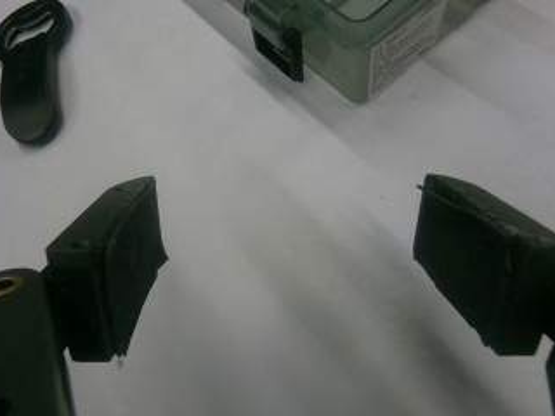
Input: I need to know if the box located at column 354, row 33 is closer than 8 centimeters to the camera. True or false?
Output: false
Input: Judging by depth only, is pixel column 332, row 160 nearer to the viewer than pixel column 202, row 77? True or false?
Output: true
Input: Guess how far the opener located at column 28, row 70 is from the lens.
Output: 17.5 centimeters
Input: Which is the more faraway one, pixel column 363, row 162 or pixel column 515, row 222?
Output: pixel column 363, row 162
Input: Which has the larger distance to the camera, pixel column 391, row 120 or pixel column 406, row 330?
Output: pixel column 391, row 120
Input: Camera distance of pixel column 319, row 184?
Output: 13.8 centimeters
